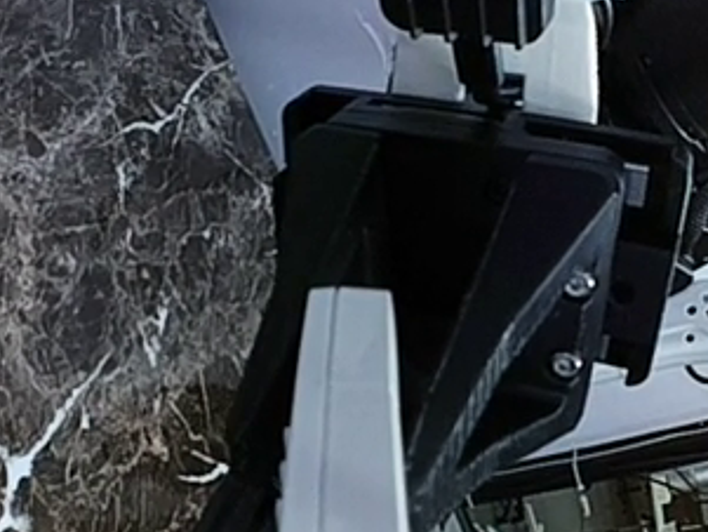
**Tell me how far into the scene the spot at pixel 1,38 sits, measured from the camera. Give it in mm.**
Roughly 411 mm

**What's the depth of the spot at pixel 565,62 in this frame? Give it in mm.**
Roughly 187 mm

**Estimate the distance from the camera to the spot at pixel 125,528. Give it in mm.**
Roughly 406 mm

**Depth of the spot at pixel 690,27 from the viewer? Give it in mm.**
Roughly 214 mm

